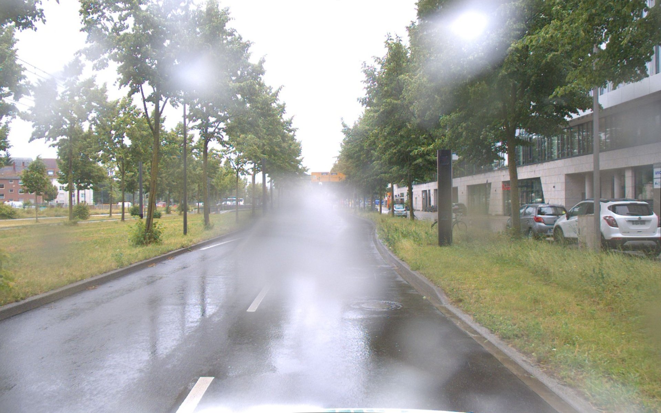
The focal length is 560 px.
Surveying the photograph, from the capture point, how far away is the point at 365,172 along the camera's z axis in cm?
6904

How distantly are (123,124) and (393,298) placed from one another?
4226 centimetres

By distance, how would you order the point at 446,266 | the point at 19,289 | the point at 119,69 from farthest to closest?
the point at 119,69
the point at 446,266
the point at 19,289

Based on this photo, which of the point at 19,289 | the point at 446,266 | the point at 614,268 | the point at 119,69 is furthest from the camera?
the point at 119,69

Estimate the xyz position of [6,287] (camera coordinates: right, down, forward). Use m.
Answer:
(-5.00, 1.22, 8.44)

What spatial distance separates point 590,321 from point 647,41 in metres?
3.82

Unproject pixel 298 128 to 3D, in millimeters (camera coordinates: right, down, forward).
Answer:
(-3301, -6261, 49056)

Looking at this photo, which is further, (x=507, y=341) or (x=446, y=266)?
(x=446, y=266)

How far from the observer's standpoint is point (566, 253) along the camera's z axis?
36.0 ft

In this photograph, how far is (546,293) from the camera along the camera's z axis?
8258 mm

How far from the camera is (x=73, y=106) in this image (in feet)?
119

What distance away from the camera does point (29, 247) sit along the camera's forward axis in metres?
17.1

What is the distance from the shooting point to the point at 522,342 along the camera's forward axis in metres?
5.92

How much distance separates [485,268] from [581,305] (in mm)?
3787

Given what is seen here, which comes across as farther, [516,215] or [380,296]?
[516,215]

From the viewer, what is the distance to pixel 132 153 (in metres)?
46.8

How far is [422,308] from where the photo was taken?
809 centimetres

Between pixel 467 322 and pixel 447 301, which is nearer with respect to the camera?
pixel 467 322

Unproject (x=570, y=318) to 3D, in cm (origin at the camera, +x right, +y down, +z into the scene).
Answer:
(287, 134, 681)

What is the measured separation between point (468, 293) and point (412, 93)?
8.74 metres

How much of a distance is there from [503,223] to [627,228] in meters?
6.40

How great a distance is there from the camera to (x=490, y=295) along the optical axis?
27.6 ft

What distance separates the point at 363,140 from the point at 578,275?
3962 centimetres
